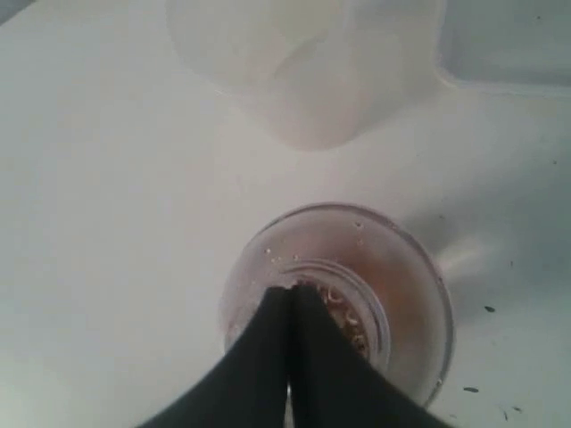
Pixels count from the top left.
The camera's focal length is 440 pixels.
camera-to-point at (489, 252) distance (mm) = 299
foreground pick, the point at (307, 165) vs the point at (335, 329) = point at (335, 329)
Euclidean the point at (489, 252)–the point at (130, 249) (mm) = 285
